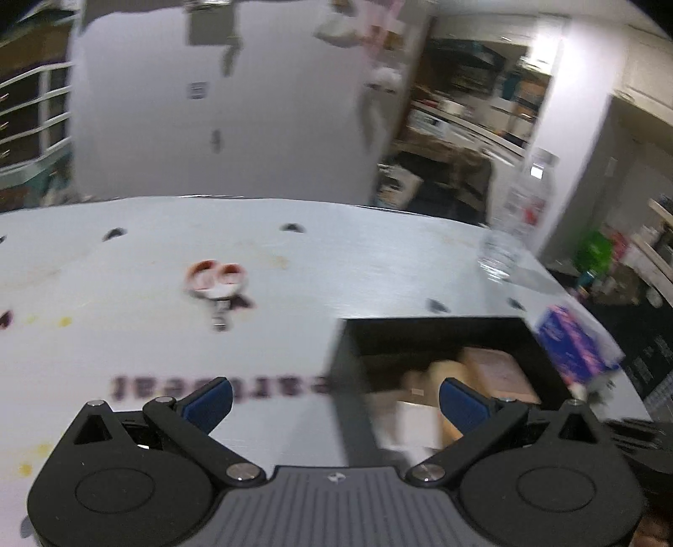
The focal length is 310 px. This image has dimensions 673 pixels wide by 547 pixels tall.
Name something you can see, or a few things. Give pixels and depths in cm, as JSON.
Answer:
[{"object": "scissors", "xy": [217, 282], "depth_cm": 31.0}]

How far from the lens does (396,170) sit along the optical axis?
3.382 ft

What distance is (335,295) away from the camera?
35.0cm

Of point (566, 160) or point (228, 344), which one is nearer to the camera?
point (228, 344)

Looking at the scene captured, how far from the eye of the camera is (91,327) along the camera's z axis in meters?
0.23

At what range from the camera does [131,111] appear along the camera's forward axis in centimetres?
69.4

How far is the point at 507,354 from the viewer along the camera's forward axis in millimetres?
285

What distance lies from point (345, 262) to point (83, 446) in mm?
366

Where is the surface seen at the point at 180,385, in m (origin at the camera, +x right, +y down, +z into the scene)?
(-0.125, 0.062, 0.225)

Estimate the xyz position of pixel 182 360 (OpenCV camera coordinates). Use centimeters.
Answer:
(-13.0, 4.5, 24.2)

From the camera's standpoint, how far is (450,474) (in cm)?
5.9

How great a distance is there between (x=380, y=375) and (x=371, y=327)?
0.06 m

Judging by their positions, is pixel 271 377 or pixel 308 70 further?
pixel 308 70

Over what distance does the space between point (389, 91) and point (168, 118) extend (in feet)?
2.35

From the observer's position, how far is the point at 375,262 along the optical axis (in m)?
0.42

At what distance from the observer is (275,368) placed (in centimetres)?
26.1

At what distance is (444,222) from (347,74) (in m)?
0.64

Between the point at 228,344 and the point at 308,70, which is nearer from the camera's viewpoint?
the point at 228,344
